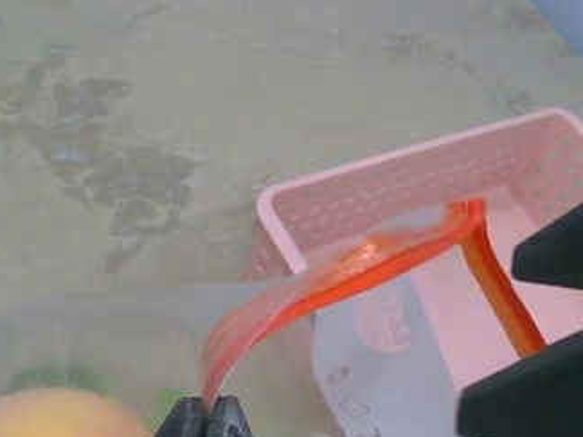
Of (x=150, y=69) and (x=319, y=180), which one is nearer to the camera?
(x=319, y=180)

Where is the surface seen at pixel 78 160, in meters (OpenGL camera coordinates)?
(-0.146, 0.039, -0.475)

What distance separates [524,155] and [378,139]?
0.377 feet

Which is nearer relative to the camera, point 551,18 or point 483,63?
point 483,63

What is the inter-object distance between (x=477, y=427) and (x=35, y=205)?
1.150ft

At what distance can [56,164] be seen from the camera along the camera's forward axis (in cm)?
46.6

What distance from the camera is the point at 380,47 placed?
0.674 metres

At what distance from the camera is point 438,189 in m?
0.528

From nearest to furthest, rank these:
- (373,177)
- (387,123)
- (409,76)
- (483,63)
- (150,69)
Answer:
1. (373,177)
2. (150,69)
3. (387,123)
4. (409,76)
5. (483,63)

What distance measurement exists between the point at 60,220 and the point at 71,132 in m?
0.077

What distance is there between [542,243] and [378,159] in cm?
21.6

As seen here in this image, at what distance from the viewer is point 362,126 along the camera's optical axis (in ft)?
1.954

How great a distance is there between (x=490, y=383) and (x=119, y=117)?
40.5 centimetres

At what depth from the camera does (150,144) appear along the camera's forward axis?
0.505 m

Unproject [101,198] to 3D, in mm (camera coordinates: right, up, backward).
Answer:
(-126, 13, -462)

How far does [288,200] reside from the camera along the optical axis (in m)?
0.416

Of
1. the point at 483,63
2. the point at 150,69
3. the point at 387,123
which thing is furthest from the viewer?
the point at 483,63

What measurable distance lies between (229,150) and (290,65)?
0.124 metres

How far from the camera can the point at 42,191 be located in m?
0.449

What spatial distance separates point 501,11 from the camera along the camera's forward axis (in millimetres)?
790

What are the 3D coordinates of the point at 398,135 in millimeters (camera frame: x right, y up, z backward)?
(88, 68, -603)

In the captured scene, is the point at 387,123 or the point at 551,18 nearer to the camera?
the point at 387,123

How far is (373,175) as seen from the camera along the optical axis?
1.493ft
